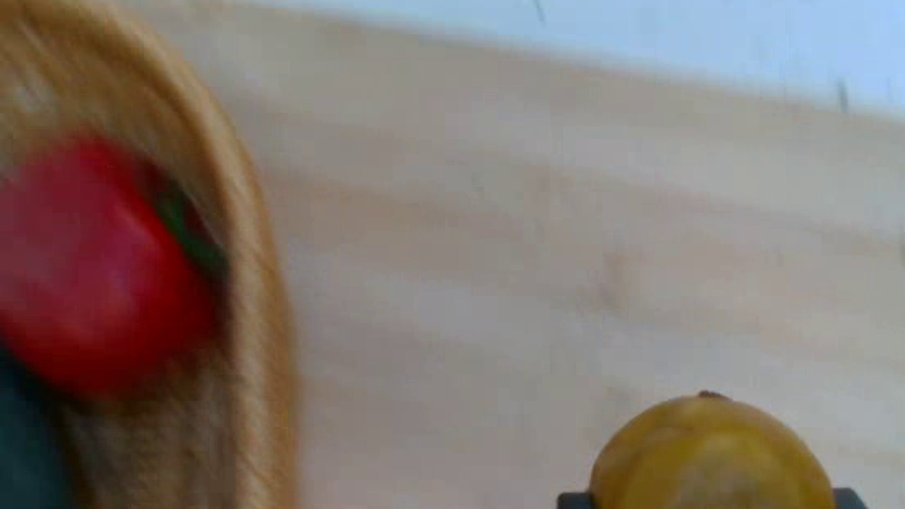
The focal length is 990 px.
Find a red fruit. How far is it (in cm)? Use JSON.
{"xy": [92, 261], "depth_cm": 30.7}
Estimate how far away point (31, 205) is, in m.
0.312
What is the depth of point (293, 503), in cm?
34.3
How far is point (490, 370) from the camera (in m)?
0.346
